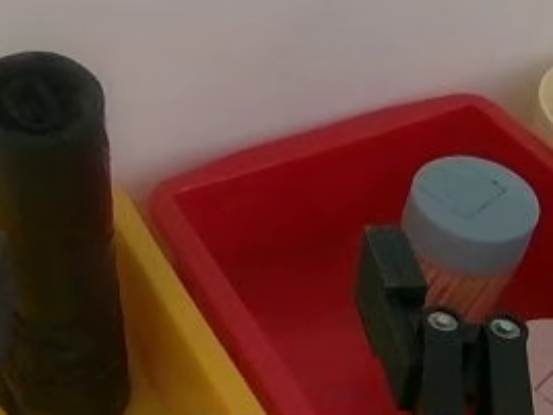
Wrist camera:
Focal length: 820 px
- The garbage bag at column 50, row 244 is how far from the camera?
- Around 0.249 m.
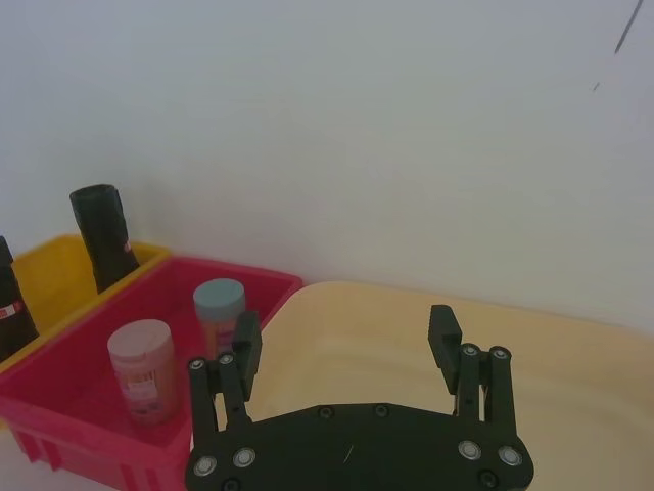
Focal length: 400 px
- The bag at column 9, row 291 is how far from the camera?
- Around 0.366 m.
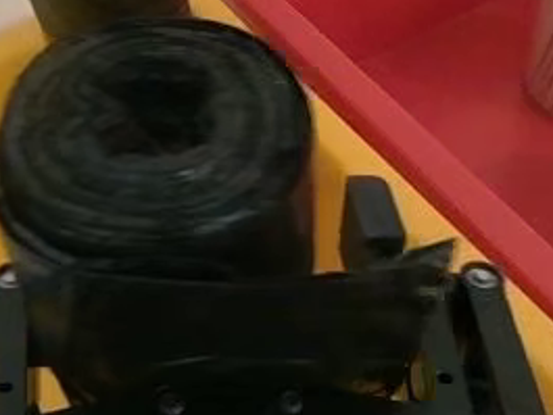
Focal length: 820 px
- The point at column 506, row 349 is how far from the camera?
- Around 0.144 m.
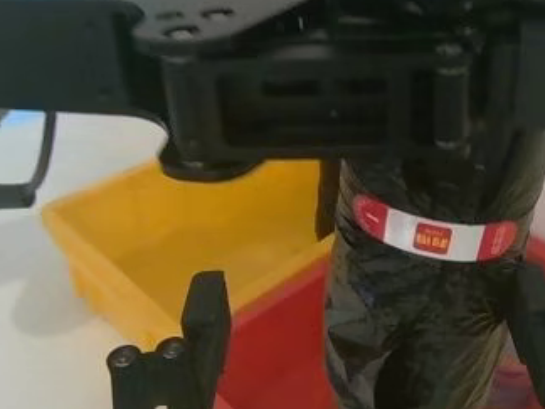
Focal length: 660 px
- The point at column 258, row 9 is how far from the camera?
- Around 0.111 m.
